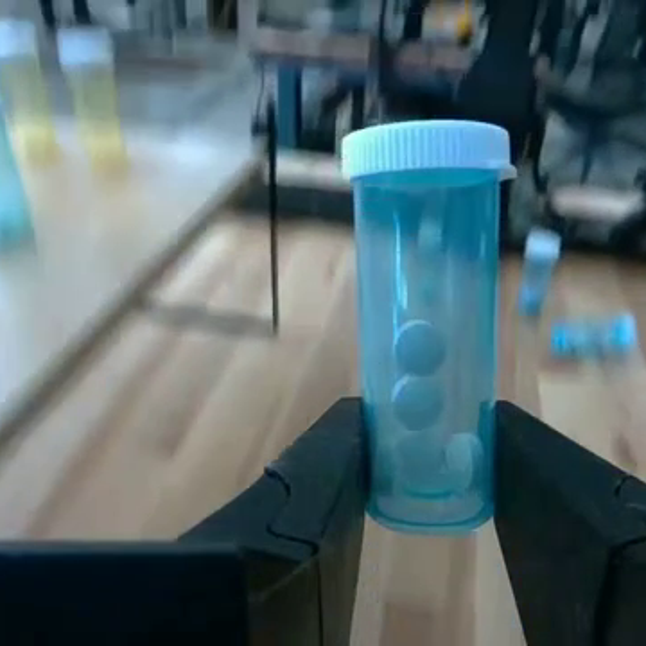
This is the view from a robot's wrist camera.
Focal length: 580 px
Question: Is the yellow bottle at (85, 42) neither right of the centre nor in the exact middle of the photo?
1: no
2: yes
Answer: 2: yes

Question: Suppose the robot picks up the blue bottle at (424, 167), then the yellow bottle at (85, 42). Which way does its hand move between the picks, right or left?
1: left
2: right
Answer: 1: left

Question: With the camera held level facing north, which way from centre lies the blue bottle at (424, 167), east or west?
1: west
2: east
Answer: 2: east

